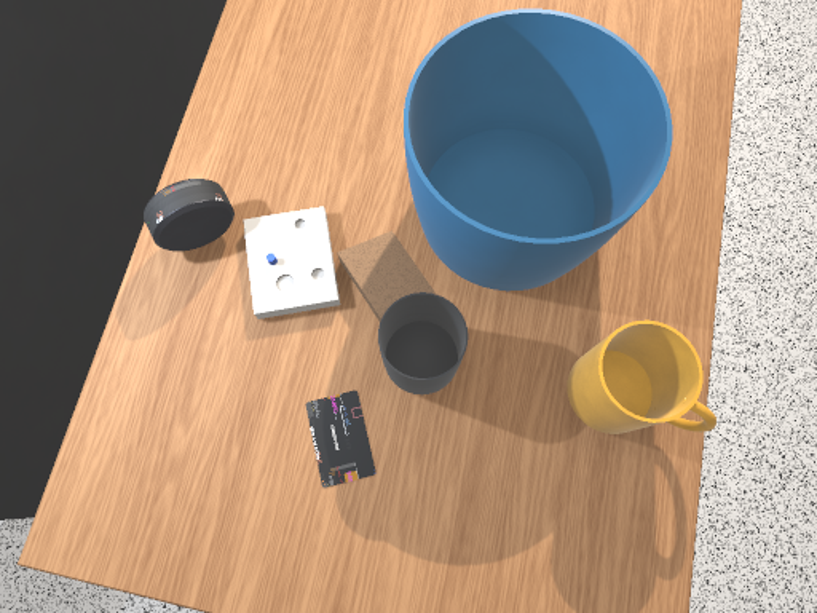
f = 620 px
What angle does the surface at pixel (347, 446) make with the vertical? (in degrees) 90
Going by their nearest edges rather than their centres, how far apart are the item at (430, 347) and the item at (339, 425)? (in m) 0.04
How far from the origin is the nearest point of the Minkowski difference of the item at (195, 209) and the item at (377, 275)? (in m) 0.12
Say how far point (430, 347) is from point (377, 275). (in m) 0.09
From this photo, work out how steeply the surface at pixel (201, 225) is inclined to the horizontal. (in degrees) 90
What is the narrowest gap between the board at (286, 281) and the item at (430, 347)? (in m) 0.06
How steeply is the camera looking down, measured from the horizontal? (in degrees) 74
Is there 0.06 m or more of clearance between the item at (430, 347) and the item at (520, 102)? no
